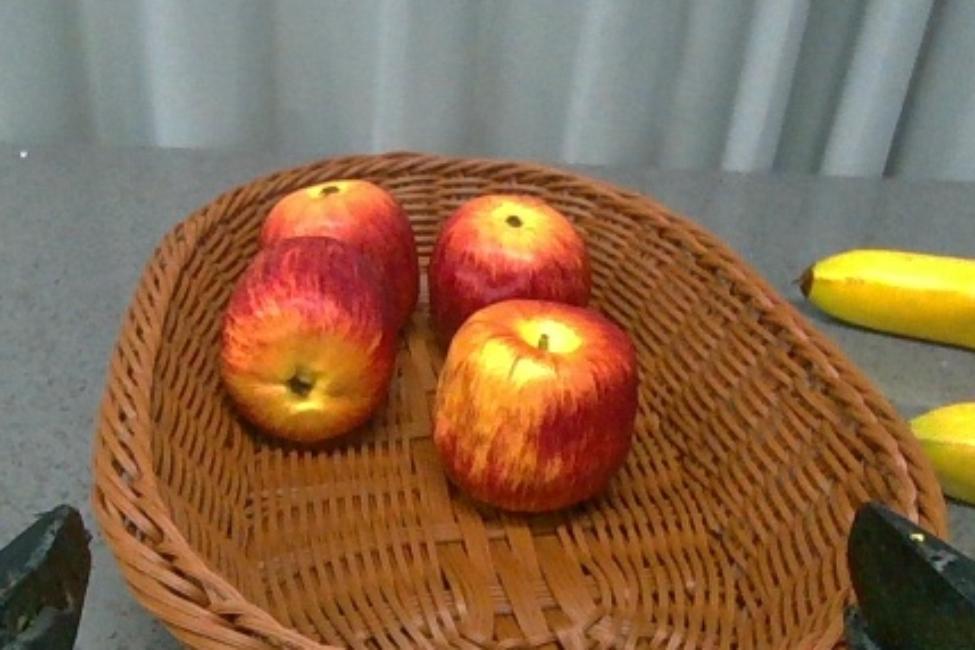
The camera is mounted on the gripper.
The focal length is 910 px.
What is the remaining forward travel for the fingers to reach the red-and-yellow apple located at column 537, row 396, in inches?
6.0
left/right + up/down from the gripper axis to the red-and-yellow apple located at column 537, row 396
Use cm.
right 4.2 and down 8.7
